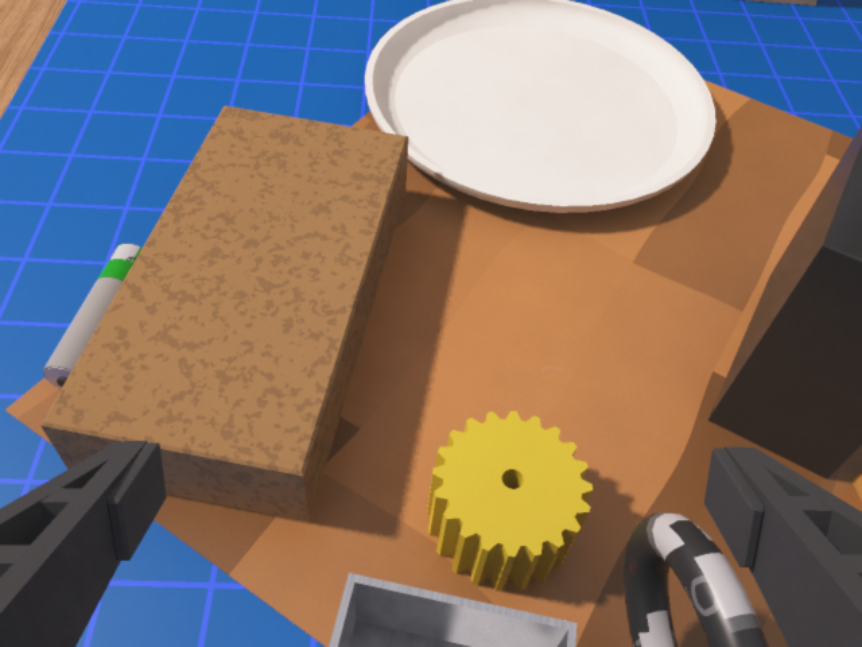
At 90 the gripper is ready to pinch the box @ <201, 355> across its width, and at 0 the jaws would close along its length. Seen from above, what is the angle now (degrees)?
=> 81°
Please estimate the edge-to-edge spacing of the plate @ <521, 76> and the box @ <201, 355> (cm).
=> 0.6 centimetres
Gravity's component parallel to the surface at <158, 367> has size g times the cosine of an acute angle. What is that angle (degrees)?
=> 90°
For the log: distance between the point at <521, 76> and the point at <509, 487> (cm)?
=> 20.6 centimetres
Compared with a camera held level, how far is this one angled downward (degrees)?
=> 51°
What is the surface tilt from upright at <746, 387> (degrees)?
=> 0°
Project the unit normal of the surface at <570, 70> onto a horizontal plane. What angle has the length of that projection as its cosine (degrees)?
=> 90°
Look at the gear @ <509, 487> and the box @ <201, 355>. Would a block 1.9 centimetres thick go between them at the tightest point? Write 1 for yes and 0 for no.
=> 1
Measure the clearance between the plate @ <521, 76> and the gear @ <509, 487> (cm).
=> 9.6 centimetres
